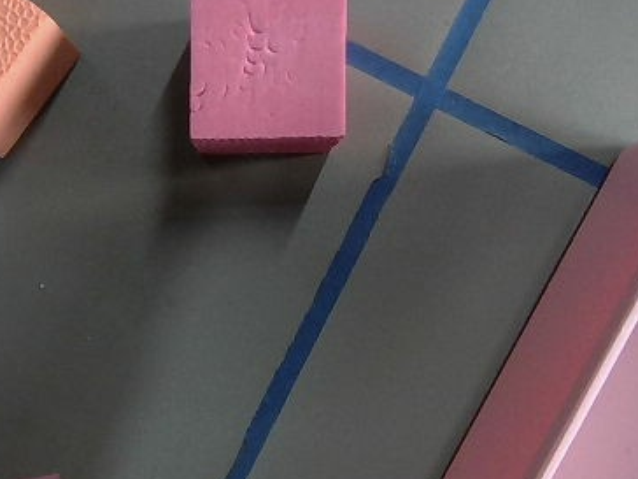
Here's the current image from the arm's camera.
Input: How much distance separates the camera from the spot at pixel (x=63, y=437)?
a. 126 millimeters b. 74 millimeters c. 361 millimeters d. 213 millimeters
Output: c
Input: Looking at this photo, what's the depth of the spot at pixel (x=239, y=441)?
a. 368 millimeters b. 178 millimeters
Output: a
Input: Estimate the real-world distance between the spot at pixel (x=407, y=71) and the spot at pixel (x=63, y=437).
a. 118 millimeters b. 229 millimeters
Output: b
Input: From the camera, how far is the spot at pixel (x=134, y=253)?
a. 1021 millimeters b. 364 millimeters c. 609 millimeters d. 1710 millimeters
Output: b
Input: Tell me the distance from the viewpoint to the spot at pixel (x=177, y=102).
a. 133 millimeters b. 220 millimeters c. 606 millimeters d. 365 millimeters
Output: d
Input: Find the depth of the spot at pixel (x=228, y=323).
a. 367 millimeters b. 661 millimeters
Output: a
